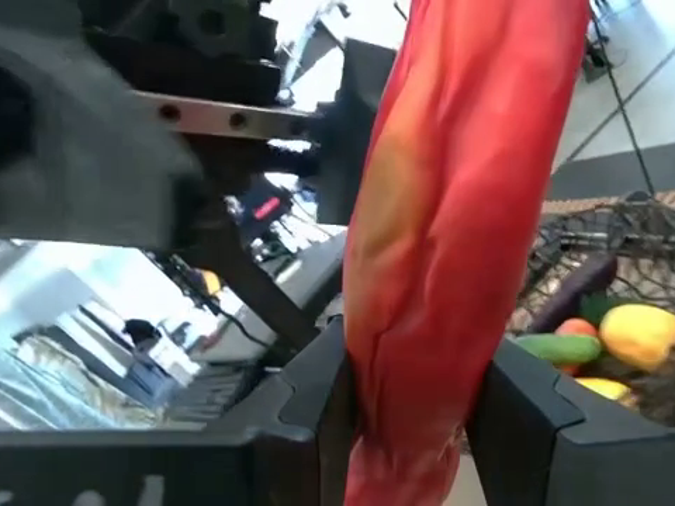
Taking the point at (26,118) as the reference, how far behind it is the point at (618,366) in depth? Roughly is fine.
13 inches.
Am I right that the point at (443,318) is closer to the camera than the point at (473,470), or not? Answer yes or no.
Yes.
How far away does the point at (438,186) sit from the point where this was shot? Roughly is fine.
3 inches.
